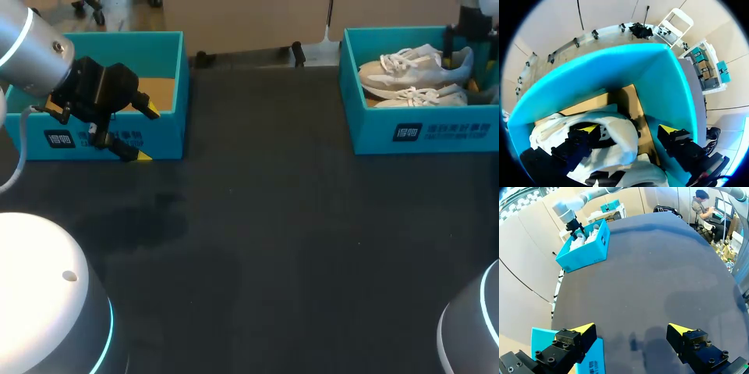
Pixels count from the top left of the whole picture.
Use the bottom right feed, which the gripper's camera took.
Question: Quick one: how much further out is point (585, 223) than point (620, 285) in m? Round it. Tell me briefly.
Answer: Something like 1.85 m.

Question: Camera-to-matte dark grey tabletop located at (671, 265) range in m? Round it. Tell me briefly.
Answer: Looks like 0.41 m.

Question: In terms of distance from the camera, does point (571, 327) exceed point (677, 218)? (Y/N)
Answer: N.

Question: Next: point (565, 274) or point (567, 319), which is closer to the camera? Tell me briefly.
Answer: Point (567, 319) is in front.

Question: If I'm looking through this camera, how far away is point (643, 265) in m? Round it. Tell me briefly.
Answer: It's about 0.46 m away.

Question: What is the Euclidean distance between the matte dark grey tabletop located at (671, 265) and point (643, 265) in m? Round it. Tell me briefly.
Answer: The distance is about 0.13 m.

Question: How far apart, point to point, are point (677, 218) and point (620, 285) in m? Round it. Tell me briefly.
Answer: Straight line: 0.79 m.

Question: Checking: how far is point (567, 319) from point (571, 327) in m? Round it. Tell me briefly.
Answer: roughly 0.05 m

